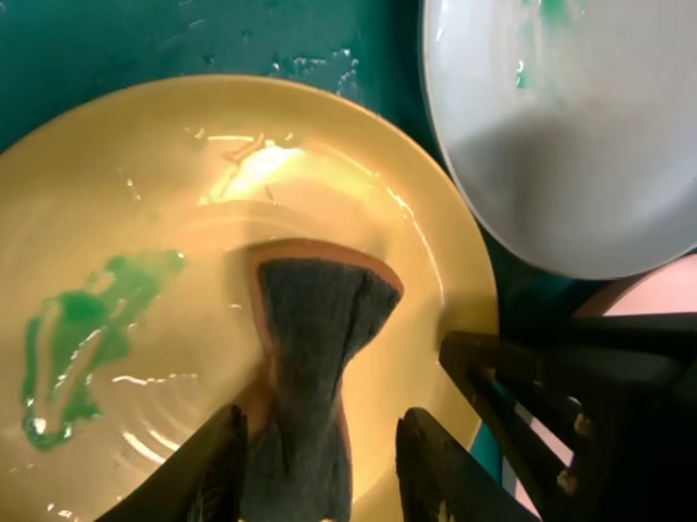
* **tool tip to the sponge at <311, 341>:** 5 centimeters
